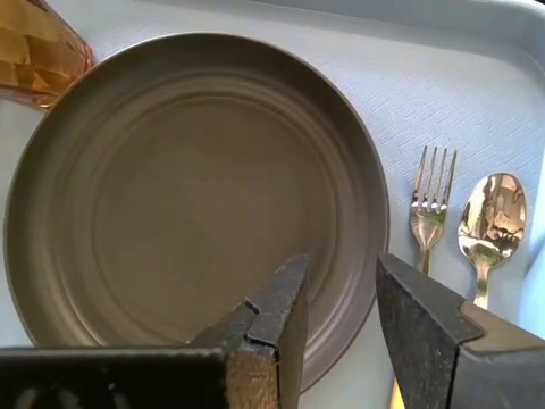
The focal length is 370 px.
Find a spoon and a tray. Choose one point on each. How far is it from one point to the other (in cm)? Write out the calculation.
Spoon: at (492, 225), depth ≈ 23.7 cm
Tray: at (464, 74), depth ≈ 26.5 cm
Gap in the image plane ≈ 10.8 cm
Depth gap = 26.5 − 23.7 = 2.8 cm
Straight-line distance = √(gap in the image plane² + depth gap²) = √(10.8² + 2.8²) = 11.2 cm
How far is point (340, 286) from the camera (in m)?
0.242
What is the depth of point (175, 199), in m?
0.267
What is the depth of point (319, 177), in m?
0.257
